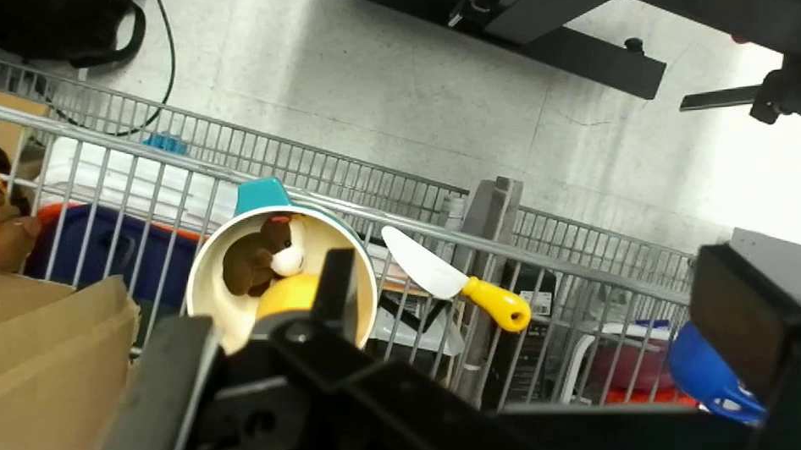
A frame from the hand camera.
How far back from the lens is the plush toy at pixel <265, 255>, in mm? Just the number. 415
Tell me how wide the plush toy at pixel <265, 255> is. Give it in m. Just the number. 0.04
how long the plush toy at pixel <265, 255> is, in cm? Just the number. 6
